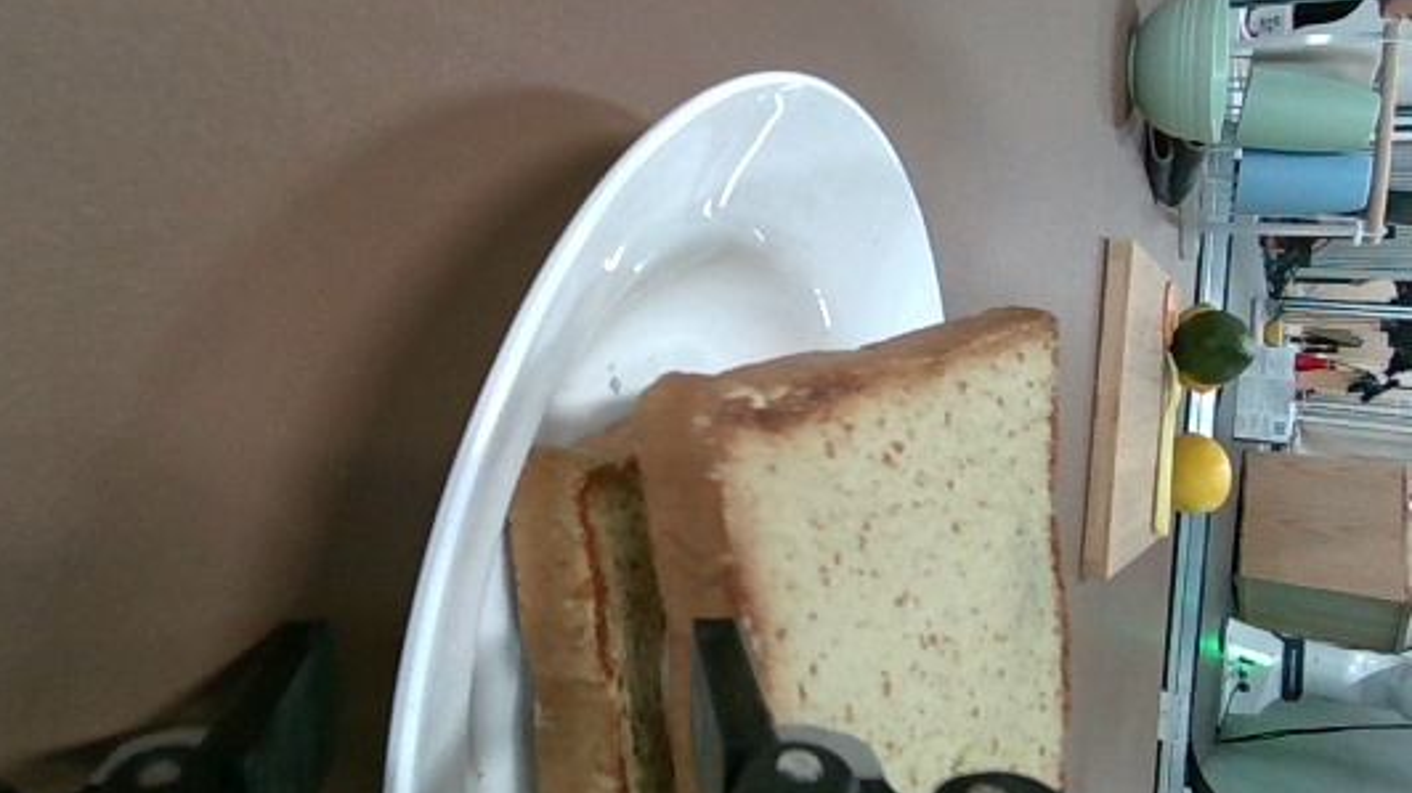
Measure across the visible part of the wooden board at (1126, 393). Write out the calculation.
Physical size ≈ 23.5 cm
Edges: (1120, 567), (1133, 241)
Apparent size = √((1133 - 1120)² + (567 - 241)²) = 326 px
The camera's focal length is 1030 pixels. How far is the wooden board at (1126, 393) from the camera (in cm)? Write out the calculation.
Depth = focal length · physical size / apparent size = 1030 · 23.5 / 326 = 74.2 cm
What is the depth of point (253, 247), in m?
0.141
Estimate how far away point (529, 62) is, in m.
0.188
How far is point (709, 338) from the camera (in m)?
0.232
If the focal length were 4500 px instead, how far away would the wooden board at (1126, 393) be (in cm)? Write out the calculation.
Depth = focal length · physical size / apparent size = 4500 · 23.5 / 326 = 324.4 cm
